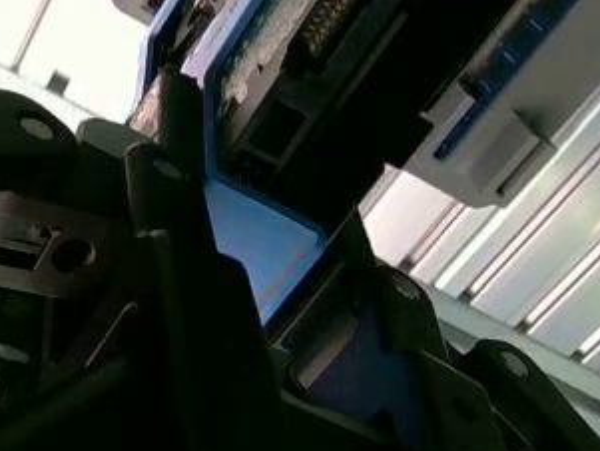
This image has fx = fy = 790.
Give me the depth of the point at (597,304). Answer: About 0.443 m.
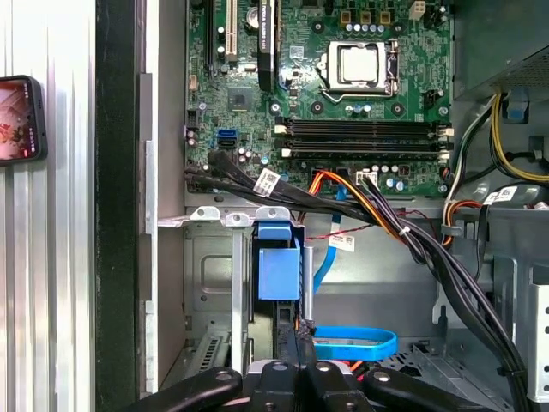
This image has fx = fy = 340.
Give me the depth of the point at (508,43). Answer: About 0.251 m.
